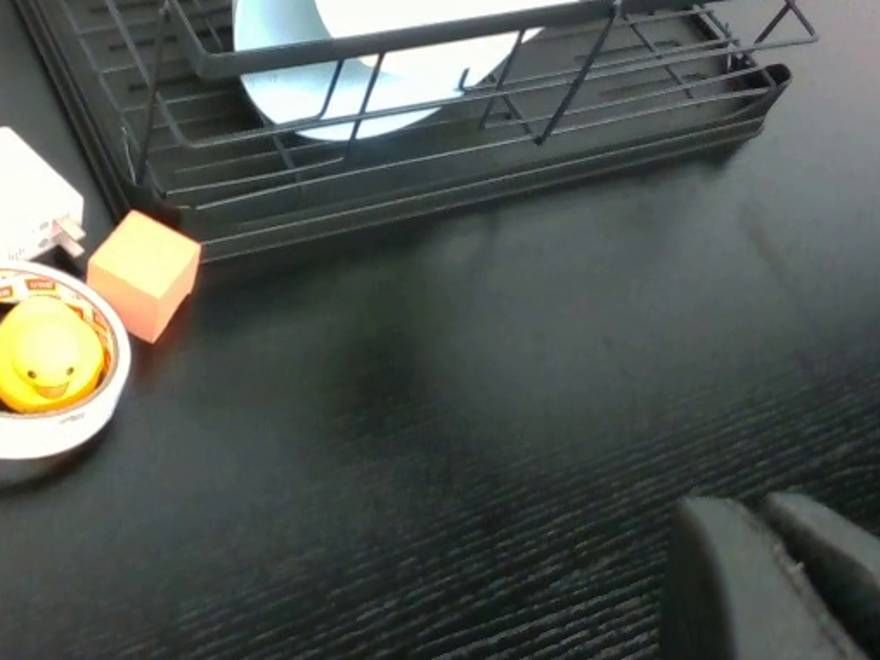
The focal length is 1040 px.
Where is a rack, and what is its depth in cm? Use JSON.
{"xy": [636, 78], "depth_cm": 68.6}
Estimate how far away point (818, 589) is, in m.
0.094
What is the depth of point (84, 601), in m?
0.409
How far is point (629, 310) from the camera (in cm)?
56.7
